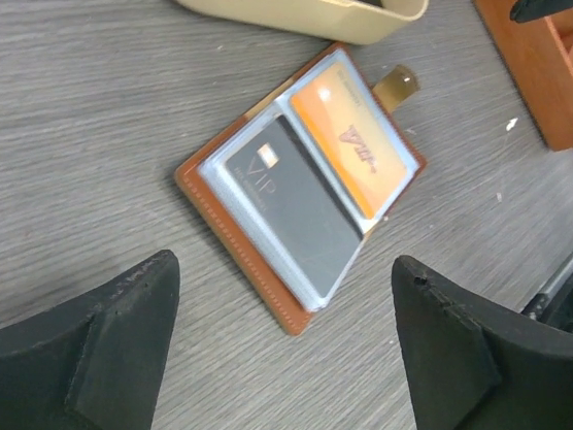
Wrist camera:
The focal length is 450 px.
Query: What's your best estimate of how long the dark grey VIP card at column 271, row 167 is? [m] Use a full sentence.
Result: The estimate for the length of the dark grey VIP card at column 271, row 167 is 0.086 m.
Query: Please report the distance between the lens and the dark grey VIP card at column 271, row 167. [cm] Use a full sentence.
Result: From where the picture was taken, the dark grey VIP card at column 271, row 167 is about 22.1 cm away.
